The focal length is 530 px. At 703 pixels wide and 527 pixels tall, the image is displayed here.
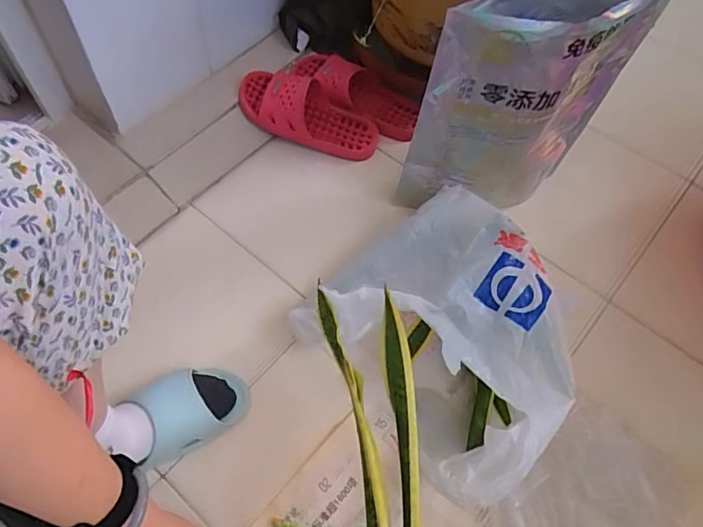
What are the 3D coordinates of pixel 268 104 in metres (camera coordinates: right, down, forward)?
(-0.139, -0.263, 0.866)

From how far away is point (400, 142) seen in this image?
0.928m

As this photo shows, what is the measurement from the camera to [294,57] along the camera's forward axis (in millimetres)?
955

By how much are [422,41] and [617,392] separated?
0.579m

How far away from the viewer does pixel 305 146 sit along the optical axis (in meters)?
0.890

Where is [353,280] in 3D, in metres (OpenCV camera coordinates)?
(0.002, 0.023, 0.732)

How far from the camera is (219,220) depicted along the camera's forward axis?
32.72 inches

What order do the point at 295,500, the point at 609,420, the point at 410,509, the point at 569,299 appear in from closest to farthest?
the point at 410,509 < the point at 295,500 < the point at 609,420 < the point at 569,299

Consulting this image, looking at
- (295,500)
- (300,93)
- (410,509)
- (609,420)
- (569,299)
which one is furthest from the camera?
(300,93)

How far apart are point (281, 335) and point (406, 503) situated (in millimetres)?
337

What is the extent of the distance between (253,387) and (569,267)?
49.8cm

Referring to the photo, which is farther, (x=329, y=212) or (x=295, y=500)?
(x=329, y=212)

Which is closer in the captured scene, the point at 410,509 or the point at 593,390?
the point at 410,509

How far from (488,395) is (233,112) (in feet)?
1.980

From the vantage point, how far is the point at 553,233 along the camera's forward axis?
0.843m

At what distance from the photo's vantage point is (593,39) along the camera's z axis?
605 millimetres

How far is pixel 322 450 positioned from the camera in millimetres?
668

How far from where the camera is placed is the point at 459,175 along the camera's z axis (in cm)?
78.7

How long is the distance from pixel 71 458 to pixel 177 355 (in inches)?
14.55

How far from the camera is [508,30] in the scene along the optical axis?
588 mm

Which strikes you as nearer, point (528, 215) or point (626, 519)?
point (626, 519)

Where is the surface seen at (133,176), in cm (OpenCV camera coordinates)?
(-33.9, -13.6, 79.9)

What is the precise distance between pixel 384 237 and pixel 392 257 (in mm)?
42
